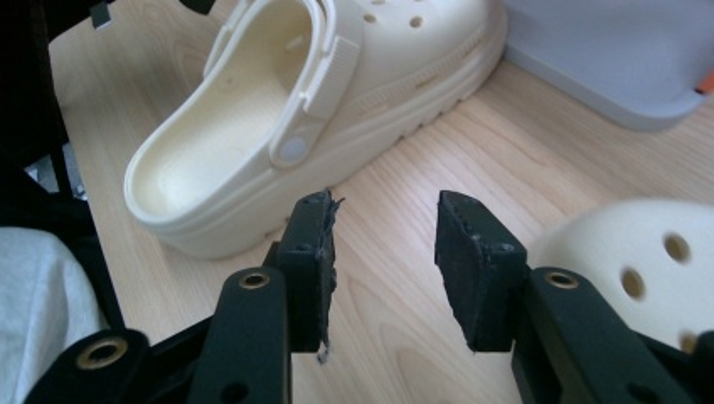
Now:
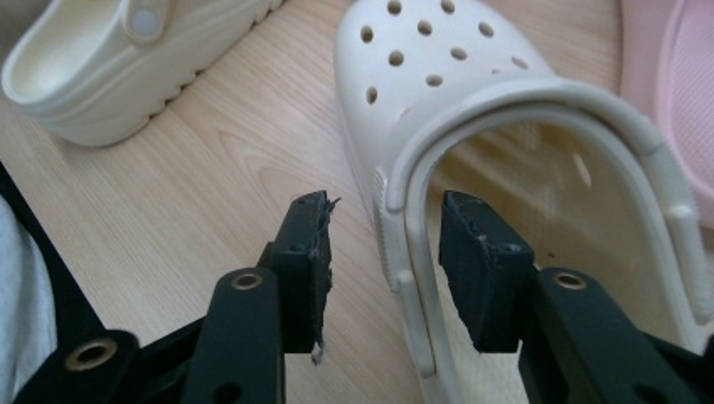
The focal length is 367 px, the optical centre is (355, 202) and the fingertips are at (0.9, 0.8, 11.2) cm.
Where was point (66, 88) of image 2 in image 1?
[194, 213]
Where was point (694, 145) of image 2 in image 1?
out of view
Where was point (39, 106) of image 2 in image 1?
[167, 227]
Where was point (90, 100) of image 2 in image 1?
[216, 222]
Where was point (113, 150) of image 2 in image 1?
[219, 264]
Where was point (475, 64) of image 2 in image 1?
out of view
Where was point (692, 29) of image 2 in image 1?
out of view
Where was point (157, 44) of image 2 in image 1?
[297, 167]
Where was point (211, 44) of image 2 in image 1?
[349, 161]
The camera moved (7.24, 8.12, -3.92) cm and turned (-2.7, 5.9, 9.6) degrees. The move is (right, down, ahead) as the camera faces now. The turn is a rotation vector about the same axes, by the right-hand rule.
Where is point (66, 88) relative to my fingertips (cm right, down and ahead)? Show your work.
Same point in image 1: (194, 213)
Lens distortion: small
Corrected for the turn = (194, 213) rotated by (2.7, -5.9, -9.6) degrees = (150, 227)
Shift in y = 227 − 88 = 139 px
Pixels from centre = 227 − 202 = 25 px
Depth = (focal length × move down − pixels from centre × move ahead) ÷ shift = (367 × 8.12 − 25 × (-3.92)) ÷ 139 = (2980.04 − (-98)) ÷ 139 = 3078.04 ÷ 139 = 22.1 cm
Right of the camera ≈ -17.6 cm
Down from the camera ≈ -7.0 cm
Offset = (right, down, depth) − fingertips = (-17.6, -7.0, 22.1) − (0.9, 0.8, 11.2) = (-18.5, -7.8, 10.9) cm
Would closing now pinch that exact spot? no
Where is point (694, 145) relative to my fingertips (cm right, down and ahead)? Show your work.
Same point in image 1: out of view, so can't triangulate
Estimated depth ≈ 15.3 cm
Right of the camera ≈ 14.3 cm
Down from the camera ≈ -2.4 cm
Offset = (right, down, depth) − fingertips = (14.3, -2.4, 15.3) − (0.9, 0.8, 11.2) = (13.4, -3.2, 4.1) cm
Would closing now pinch that exact spot? no
